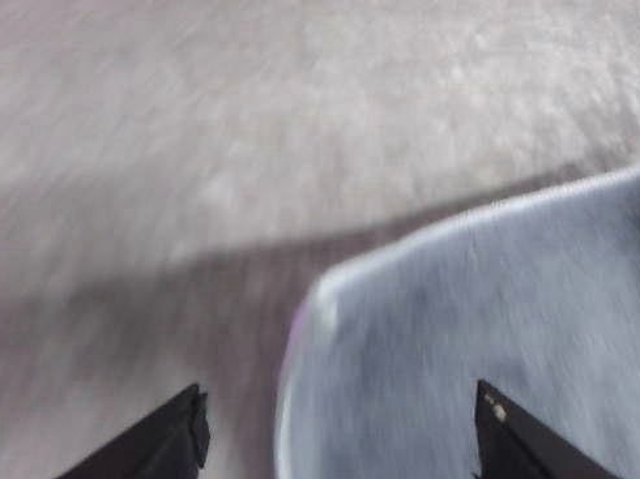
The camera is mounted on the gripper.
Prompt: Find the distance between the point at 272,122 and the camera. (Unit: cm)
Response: Roughly 20.0 cm from the viewpoint.

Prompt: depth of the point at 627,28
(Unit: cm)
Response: 33.0 cm, roughly.

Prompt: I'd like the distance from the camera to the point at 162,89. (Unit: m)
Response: It's about 0.183 m away.

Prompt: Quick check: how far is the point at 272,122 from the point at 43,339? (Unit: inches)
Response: Close to 3.8 in.

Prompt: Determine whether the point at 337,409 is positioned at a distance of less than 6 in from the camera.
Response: No.

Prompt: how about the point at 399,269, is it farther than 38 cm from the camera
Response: No.

